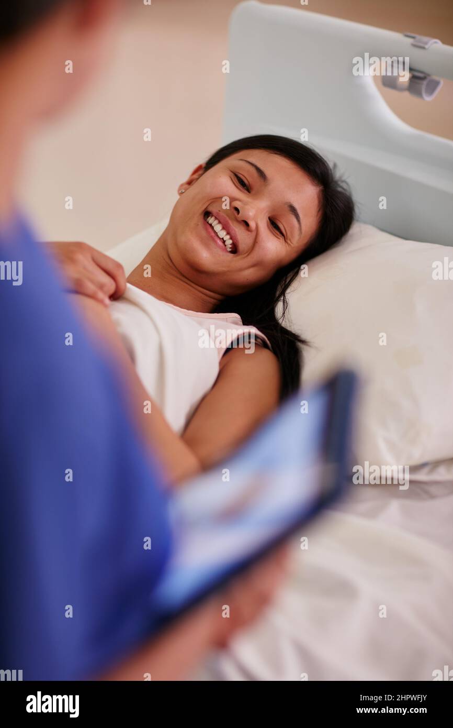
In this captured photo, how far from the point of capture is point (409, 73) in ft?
4.20

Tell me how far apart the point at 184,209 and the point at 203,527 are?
0.86 meters

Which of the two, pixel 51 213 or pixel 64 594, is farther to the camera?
pixel 51 213

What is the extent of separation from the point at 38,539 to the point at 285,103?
1.39 m

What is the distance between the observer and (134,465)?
13.0 inches

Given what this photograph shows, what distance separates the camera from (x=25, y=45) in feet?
0.99

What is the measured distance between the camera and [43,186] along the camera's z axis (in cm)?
222

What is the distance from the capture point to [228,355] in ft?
3.20

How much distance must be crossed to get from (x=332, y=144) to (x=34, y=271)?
1.22 m

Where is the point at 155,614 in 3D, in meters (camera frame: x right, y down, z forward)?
(-0.04, 0.13, 0.35)

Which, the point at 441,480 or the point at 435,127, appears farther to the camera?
the point at 435,127

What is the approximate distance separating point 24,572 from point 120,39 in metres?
0.26

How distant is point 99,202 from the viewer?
2303 millimetres

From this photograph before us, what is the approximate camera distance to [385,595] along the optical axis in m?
0.74

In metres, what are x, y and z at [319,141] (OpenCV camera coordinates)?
(0.20, -0.47, 1.46)

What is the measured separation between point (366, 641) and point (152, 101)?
2705mm

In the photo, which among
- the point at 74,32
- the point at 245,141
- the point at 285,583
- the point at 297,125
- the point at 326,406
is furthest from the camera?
the point at 297,125

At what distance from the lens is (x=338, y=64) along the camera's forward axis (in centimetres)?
140

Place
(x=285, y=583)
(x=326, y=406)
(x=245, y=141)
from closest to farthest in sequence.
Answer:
(x=326, y=406) < (x=285, y=583) < (x=245, y=141)

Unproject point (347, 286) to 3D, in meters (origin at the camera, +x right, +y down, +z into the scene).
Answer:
(0.19, -0.12, 1.07)

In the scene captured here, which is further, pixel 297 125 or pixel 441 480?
pixel 297 125

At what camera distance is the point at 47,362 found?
12.5 inches

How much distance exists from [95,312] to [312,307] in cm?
44
